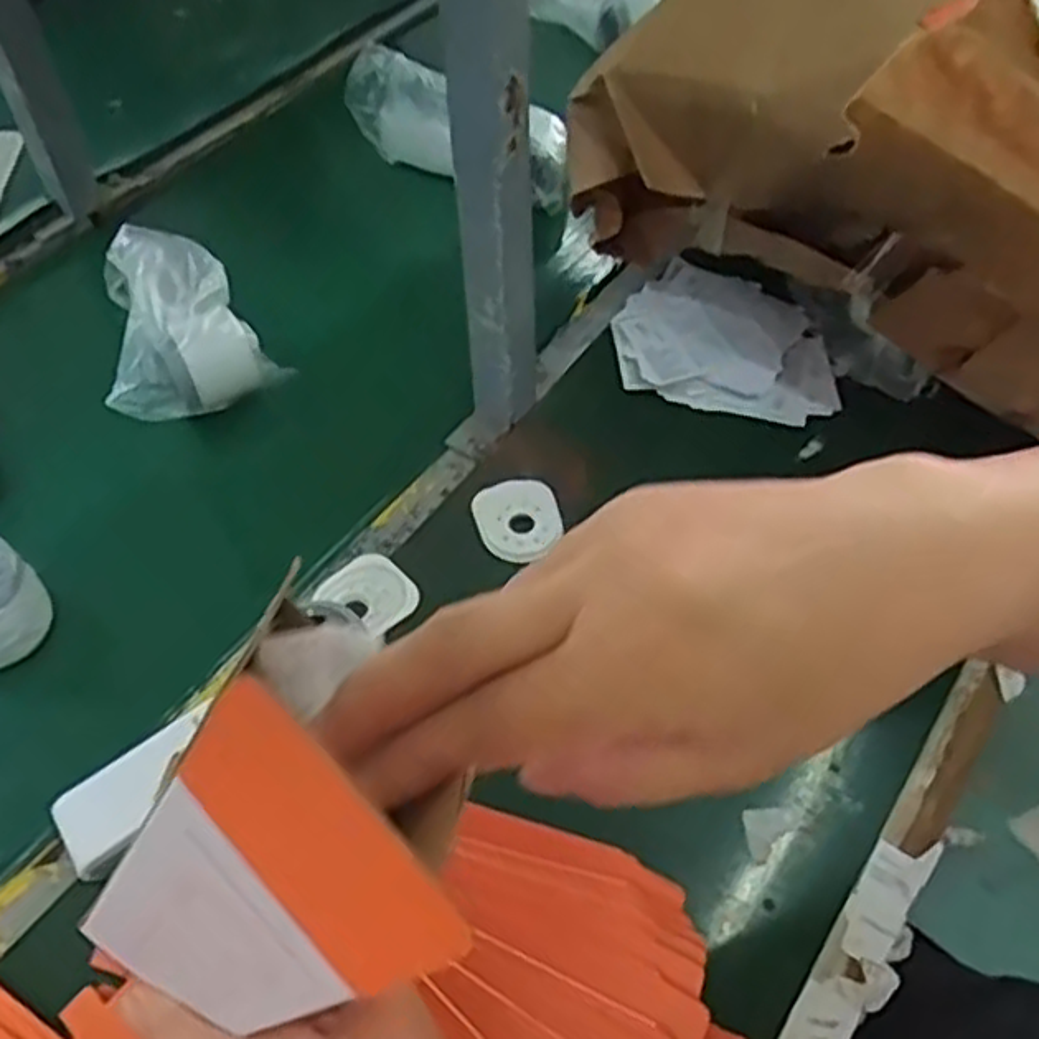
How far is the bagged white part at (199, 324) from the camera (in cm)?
67.6
